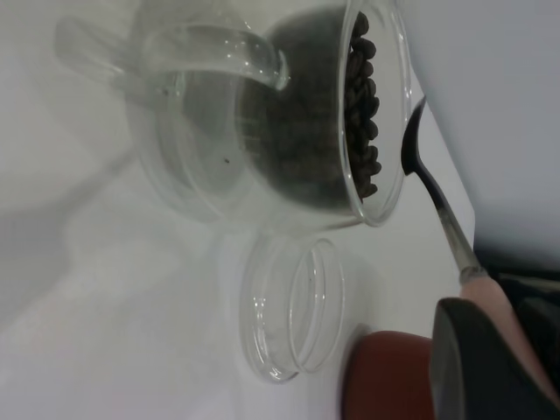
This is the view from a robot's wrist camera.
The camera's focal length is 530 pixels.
From the camera, how far is pixel (407, 348)?
39.5 centimeters
Am I right that pixel (270, 30) is closer to the camera than pixel (34, 166), or not? Reply YES or NO.
NO
What's the depth of pixel (151, 37) in this frame?
20.8 centimeters
Pixel (541, 205) nearer to the lens than pixel (178, 232)? Reply YES or NO.
NO
Say whether pixel (354, 285) is located less than 100 centimeters from the camera that shot this. Reply YES or NO.
YES
